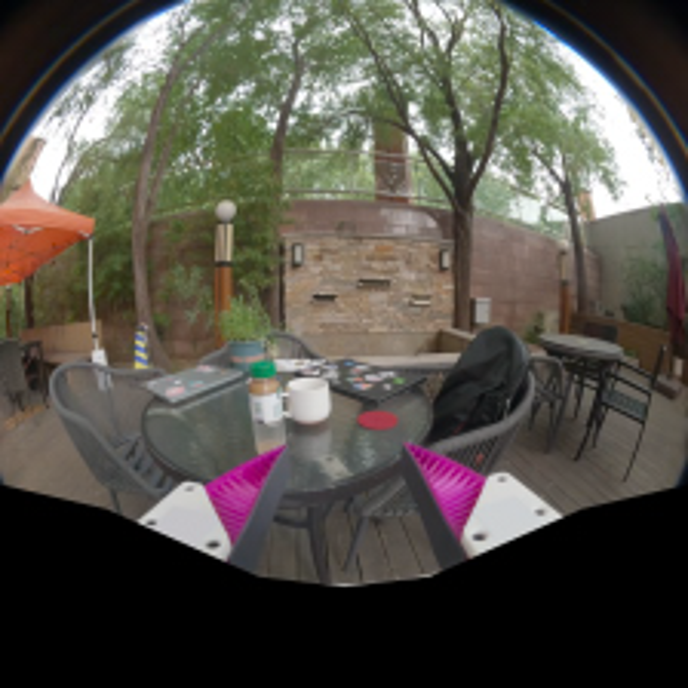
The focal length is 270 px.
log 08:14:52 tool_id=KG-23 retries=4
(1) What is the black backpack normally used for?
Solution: Carrying belongings
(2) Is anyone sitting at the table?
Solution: No, nobody is.
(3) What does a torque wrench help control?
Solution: How tightly a fastener is turned
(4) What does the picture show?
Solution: An outdoor patio with a round glass table holding a white mug, a bottle and laptops, with chairs, trees and a stone wall behind, seen past a gripper's pink fingers.
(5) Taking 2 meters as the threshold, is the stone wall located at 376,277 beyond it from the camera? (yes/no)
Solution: Yes.
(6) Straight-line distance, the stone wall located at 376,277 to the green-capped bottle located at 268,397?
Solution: Approximately 3.65 meters.
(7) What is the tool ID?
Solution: KG-23
